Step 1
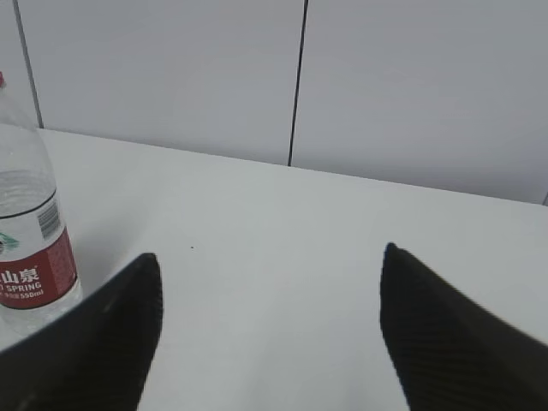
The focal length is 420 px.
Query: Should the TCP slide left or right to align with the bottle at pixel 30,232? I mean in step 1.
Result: Left
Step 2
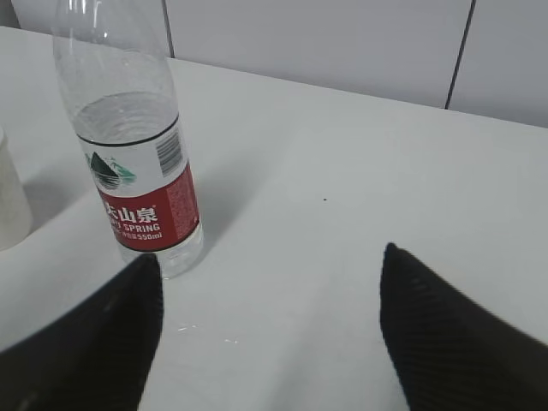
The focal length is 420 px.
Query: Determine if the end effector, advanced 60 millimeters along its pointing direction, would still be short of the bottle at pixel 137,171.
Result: Yes
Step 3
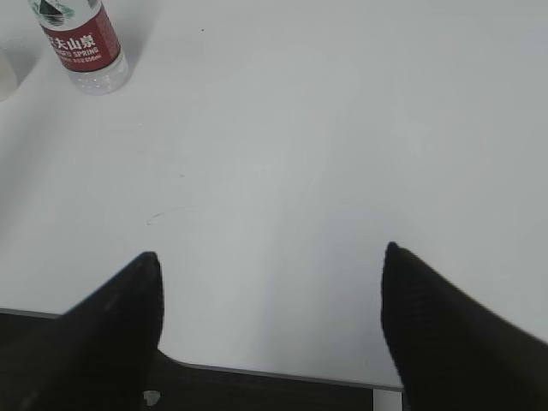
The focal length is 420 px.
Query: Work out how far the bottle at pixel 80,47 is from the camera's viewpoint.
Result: ~406 millimeters
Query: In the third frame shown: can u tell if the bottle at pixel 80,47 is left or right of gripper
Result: Left
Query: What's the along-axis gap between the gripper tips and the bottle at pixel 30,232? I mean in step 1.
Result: ~166 millimeters
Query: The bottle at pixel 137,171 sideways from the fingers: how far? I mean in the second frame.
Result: Left: 77 millimeters
